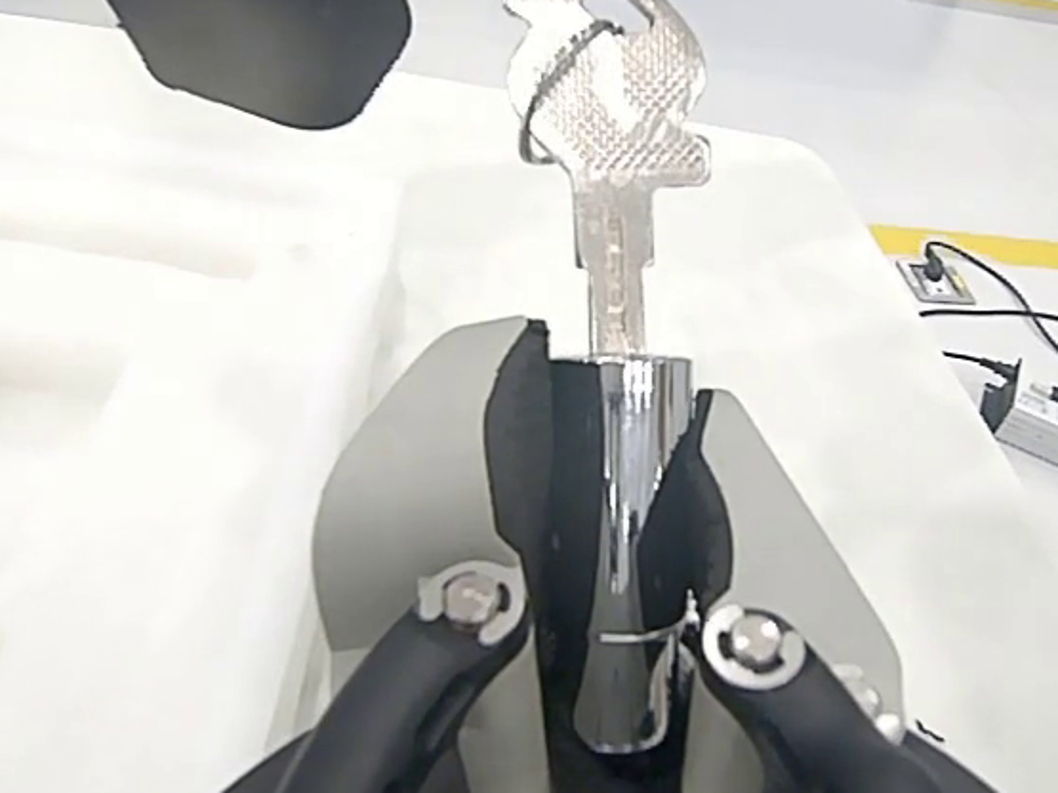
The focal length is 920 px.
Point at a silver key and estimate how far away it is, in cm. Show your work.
Location: (605, 98)
Opposite edges: (554, 160), (708, 149)
Size in pixels = sqrt((708 - 554)**2 + (160 - 149)**2) = 154 px
Real size ~ 2.1 cm
Distance = focal length * real size / size in pixels = 920 * 2.1 / 154 = 12.5 cm
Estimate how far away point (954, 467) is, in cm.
41.1
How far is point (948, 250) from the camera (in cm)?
176.5
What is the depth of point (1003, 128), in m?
2.269
